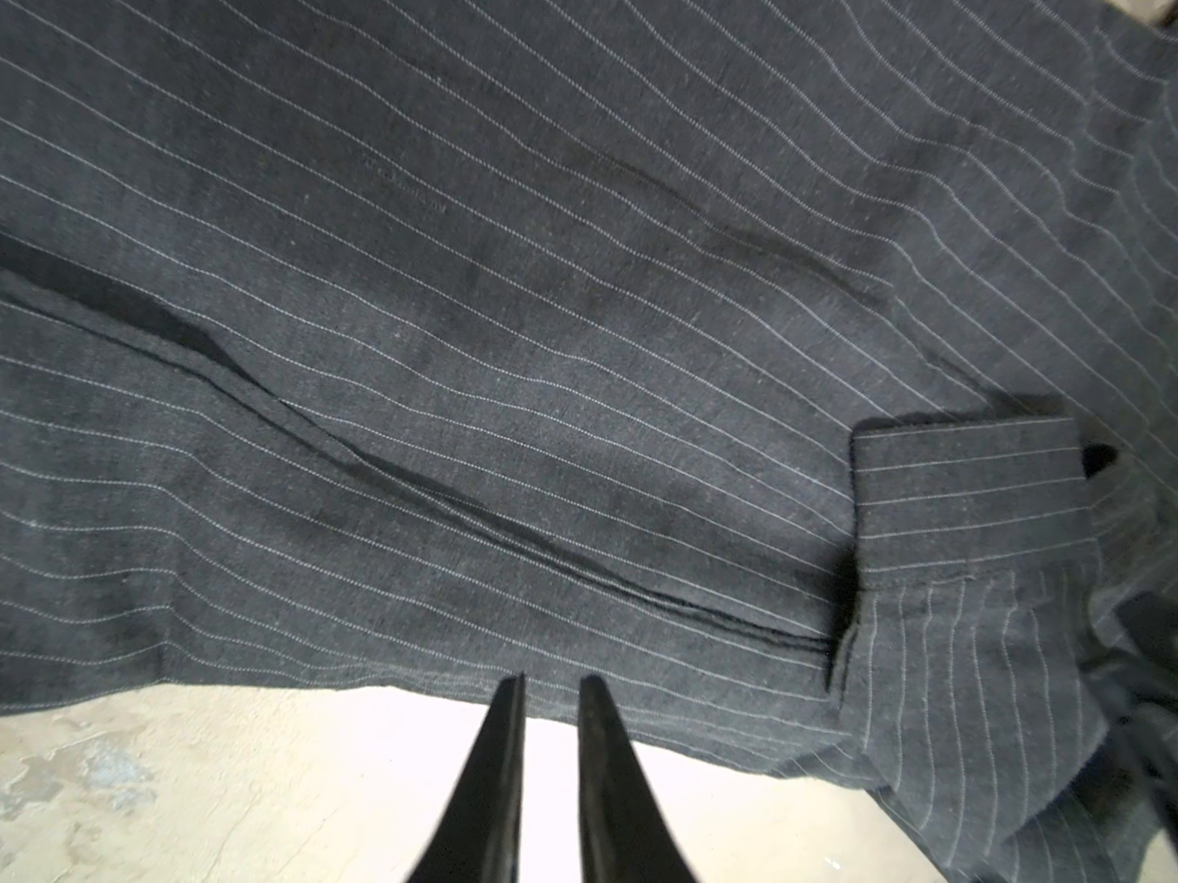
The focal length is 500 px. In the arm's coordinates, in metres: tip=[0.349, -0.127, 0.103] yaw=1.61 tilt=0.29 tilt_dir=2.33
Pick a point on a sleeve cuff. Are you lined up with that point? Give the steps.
Sleeve cuff: pixel (970, 495)
Where the gripper would land: (497, 515)
Error right in the picture ≈ 0.180 m
Error up in the picture ≈ -0.004 m
Picture right, in the arm's axes = (cos(yaw), sin(yaw)) = (cos(1.61), sin(1.61)) = (-0.039, 0.999)
Picture up, in the arm's axes = (-sin(yaw), cos(yaw)) = (-0.999, -0.039)
Move = error right × picture right + error up × picture up = 0.180 × (-0.039, 0.999) + (-0.004) × (-0.999, -0.039) = (-0.003, 0.180) m
Goal = tip + move = (0.349, -0.127) + (-0.003, 0.180) = (0.346, 0.053) m
Distance to move = √((-0.003)² + 0.180²) = 0.180 m
Lined up (within 0.02 m)? 0.180 ≥ 0.02, so no
